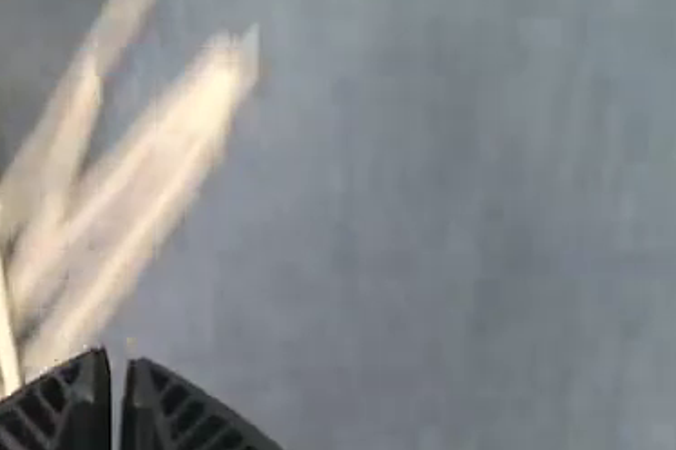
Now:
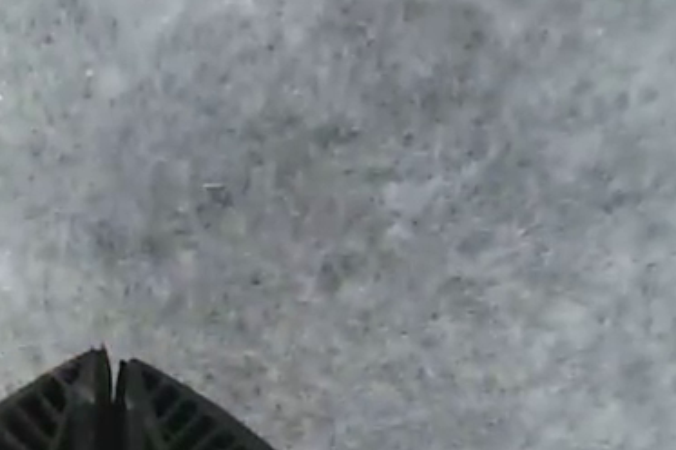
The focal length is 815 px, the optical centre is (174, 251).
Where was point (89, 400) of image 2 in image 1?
on the gripper
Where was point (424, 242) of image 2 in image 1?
[401, 430]
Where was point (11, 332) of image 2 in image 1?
out of view
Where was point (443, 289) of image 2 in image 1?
out of view
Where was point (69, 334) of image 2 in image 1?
out of view
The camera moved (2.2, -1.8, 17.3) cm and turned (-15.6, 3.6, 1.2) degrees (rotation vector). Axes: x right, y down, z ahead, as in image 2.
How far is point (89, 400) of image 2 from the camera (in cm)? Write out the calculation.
Same point in image 1: it moves with the camera, so can't triangulate
Estimated depth ≈ 11.6 cm
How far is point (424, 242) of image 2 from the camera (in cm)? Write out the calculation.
Same point in image 1: (401, 430)
Lens distortion: small
With the camera's turn undone = (401, 430) rotated by (15.6, -3.6, -1.2) degrees = (344, 200)
Disparity in x = 344 − 424 = -80 px
Pixels from centre = 344 − 174 = 170 px
Depth = (focal length × move right − pixels from centre × move ahead) ÷ disparity = (815 × 2.2 − 170 × 17.3) ÷ (-80) = (1793 − 2941) ÷ (-80) = -1148 ÷ (-80) = 14.3 cm
